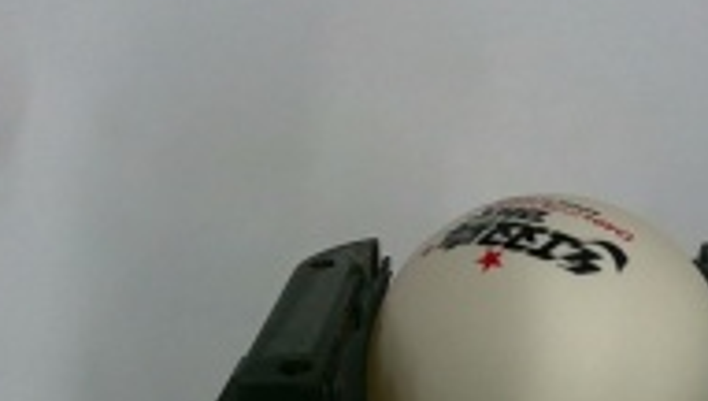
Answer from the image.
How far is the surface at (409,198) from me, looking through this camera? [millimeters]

243 mm.

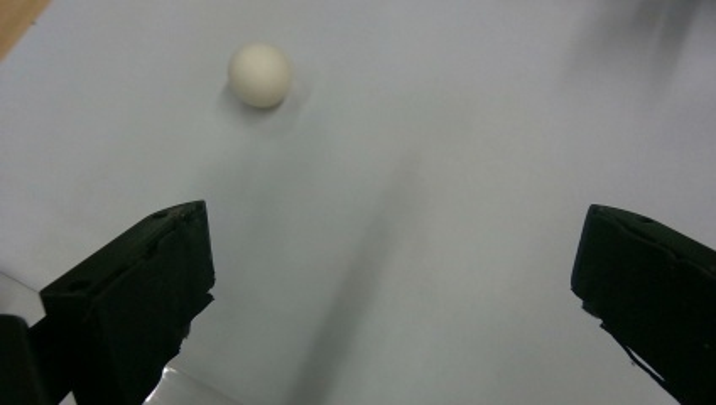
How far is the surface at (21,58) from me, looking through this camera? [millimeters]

261 mm.

